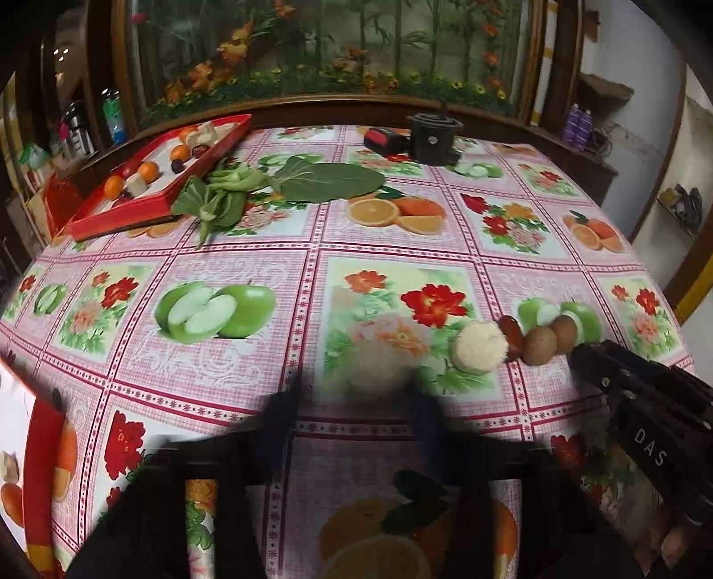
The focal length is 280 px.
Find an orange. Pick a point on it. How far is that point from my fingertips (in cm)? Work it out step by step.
Where the fingertips would meet: pixel (352, 373), depth ≈ 13.1 cm
Orange: pixel (370, 212), depth ≈ 22.4 cm
Forward = object depth − fingertip depth = 22.4 − 13.1 = 9.3 cm
Right of the fingertips ≈ 1.4 cm
Down from the fingertips ≈ -11.0 cm
Total distance = √(forward² + right² + down²) = √(9.3² + 1.4² + (-11.0)²) = 14.5 cm
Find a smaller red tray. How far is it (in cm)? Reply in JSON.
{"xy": [127, 214], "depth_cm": 20.1}
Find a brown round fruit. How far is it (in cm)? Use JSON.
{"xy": [540, 340], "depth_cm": 12.2}
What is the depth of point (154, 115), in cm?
78.4
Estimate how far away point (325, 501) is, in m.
0.09
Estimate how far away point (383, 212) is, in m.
0.22
